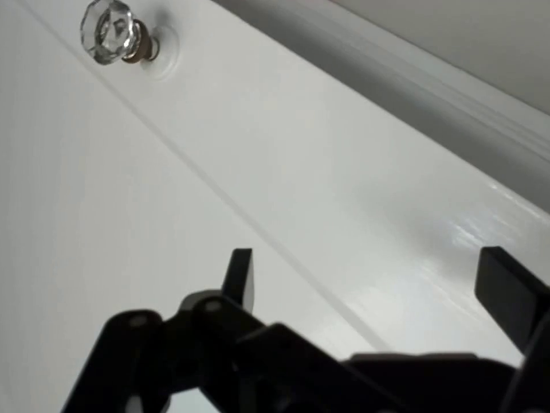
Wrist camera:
(1) is pixel (492,265) closer than 300 mm to the camera
Solution: yes
(2) Looking at this photo, what's the depth of pixel (511,314), in mm?
Solution: approximately 135 mm
(3) Of pixel (295,354) and pixel (514,307), which one is farther from the camera?
Solution: pixel (514,307)
(4) Pixel (264,346) and pixel (244,271): which one is nearer to the camera?
Solution: pixel (264,346)
(5) At what distance from the camera does pixel (279,335) appear, in mm?
Solution: approximately 94 mm
(6) how far between pixel (492,265) and pixel (295,354)
(in mm)
Solution: approximately 93 mm
(7) Work out how far pixel (244,271) is from pixel (511,314). (in mm)
Solution: approximately 88 mm
(8) Q: distance between pixel (514,307) and pixel (279,335), in mm?
Solution: approximately 85 mm
